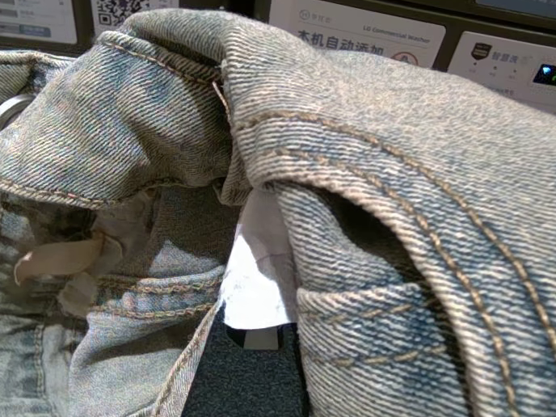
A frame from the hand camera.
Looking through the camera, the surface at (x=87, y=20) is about 0.60 m away.
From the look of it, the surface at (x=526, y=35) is 0.55 m from the camera.
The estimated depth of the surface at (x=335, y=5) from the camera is 0.56 m.
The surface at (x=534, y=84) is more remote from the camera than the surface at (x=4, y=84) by 0.42 m.
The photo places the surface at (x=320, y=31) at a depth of 0.58 m.
